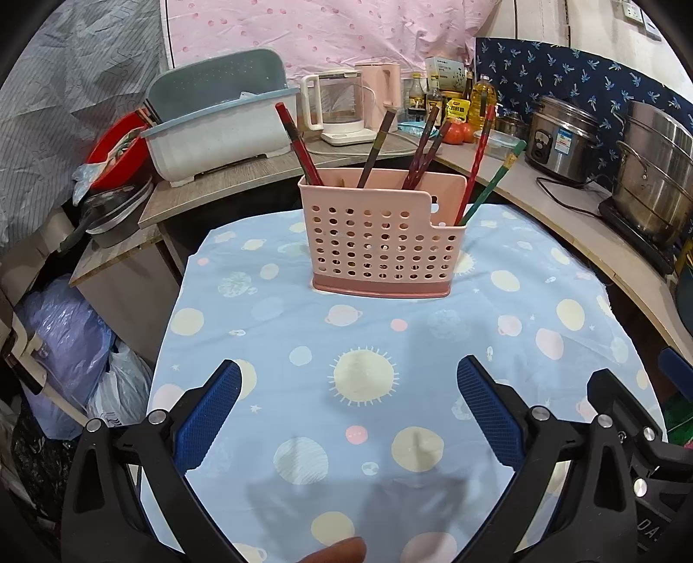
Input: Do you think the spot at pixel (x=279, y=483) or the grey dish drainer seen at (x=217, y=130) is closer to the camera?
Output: The spot at pixel (x=279, y=483)
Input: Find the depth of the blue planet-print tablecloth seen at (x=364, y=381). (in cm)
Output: 25.5 centimeters
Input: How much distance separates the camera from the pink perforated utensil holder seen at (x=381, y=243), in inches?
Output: 11.4 inches
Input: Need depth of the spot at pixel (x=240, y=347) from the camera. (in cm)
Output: 28.8 centimeters
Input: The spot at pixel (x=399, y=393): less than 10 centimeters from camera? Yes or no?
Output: No
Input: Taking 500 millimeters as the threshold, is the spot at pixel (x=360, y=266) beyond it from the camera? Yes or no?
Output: No
